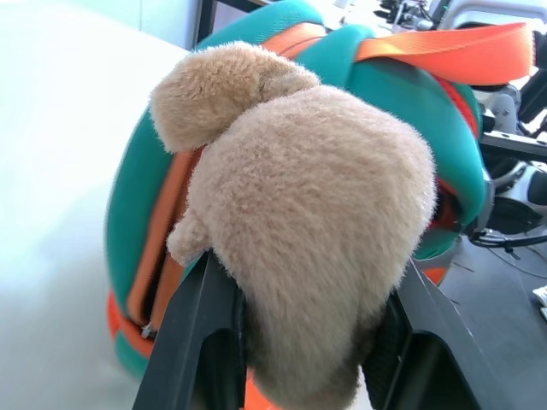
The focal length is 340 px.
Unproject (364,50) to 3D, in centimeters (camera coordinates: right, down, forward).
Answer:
(3.0, -5.2, 11.2)

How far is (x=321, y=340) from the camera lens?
62 millimetres

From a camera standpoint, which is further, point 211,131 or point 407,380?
point 211,131

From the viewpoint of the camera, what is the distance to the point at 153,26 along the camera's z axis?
0.825 metres

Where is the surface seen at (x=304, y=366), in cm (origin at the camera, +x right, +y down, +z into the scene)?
(0.6, 3.1, 6.4)

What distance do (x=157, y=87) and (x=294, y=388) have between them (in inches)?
2.85

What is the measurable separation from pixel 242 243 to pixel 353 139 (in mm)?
28

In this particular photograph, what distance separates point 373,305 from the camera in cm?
6.2

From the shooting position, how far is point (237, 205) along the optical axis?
6.5 cm

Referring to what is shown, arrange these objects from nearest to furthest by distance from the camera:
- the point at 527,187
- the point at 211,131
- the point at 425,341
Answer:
the point at 425,341, the point at 211,131, the point at 527,187

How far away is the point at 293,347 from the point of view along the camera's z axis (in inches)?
2.46

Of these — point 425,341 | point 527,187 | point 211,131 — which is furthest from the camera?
point 527,187

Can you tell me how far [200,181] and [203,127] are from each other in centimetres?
1.7

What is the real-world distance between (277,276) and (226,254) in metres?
0.012

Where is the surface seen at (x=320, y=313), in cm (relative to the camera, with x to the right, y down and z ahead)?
(0.8, 1.9, 6.0)

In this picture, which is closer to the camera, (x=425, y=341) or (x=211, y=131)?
(x=425, y=341)

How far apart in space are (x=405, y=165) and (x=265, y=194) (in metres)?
0.026

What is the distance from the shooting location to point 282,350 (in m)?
0.063

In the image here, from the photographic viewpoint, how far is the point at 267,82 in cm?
8.7

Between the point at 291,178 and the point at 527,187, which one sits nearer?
the point at 291,178

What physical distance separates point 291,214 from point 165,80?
0.147 feet

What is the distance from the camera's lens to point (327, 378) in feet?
0.218

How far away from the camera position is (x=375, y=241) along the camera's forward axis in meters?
0.059
